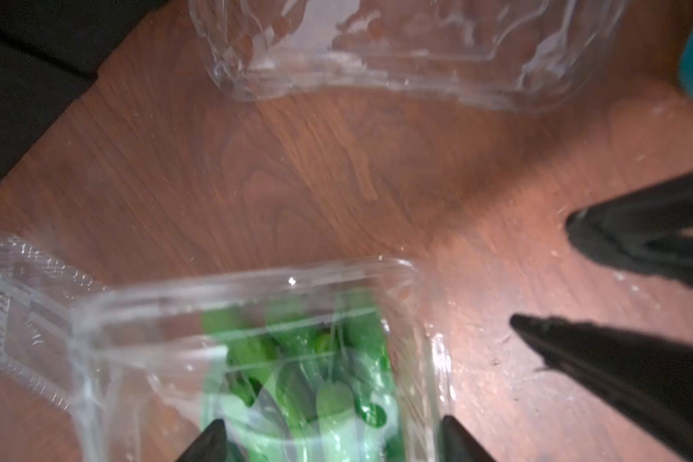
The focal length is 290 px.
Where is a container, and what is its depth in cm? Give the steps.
Position in the image: (493, 54)
Edges: (202, 55), (605, 55)
Span in the image = 605 − 202 = 403 px
Real span ≈ 18.5 cm
Distance = focal length × real span / span in the image = 290 × 18.5 / 403 = 13.3 cm
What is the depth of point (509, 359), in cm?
14.1
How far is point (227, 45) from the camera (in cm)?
14.8
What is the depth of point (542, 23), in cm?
11.9
